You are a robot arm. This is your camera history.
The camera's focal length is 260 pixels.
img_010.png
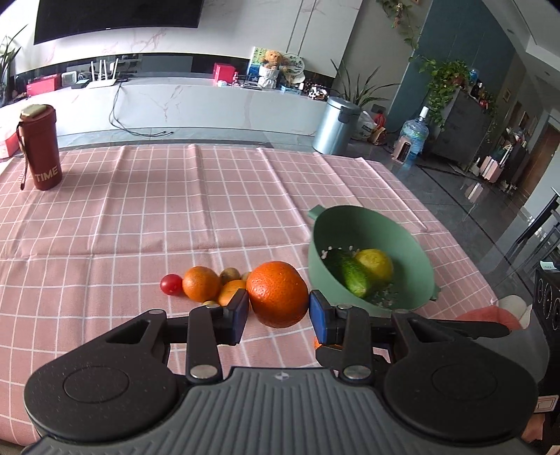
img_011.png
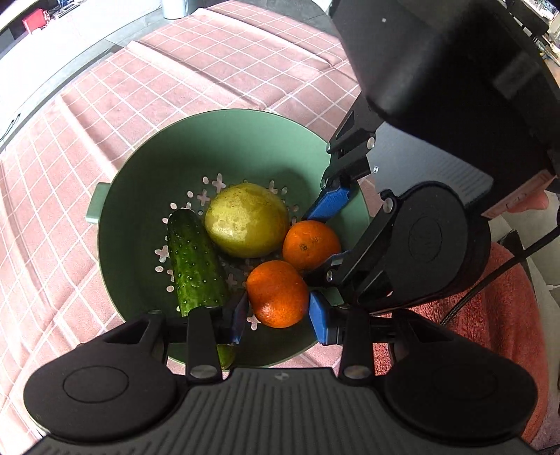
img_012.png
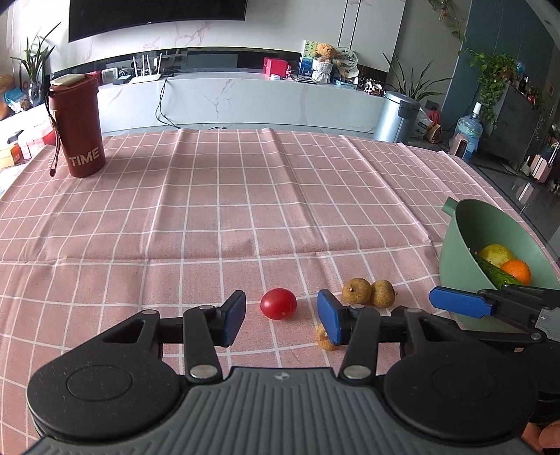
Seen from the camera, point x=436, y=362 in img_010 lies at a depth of 0.056 m.
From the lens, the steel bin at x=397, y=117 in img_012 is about 1.433 m away.
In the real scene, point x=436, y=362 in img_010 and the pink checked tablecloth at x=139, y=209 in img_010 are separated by 0.450 m, point to point.
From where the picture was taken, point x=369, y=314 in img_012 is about 0.096 m away.
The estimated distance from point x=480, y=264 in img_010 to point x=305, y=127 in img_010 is 1.664 m.
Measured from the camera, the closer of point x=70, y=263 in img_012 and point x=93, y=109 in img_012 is point x=70, y=263 in img_012.
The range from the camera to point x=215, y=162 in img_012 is 0.397 m.
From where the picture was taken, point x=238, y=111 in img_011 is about 0.191 m away.
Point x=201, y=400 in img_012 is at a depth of 0.049 m.
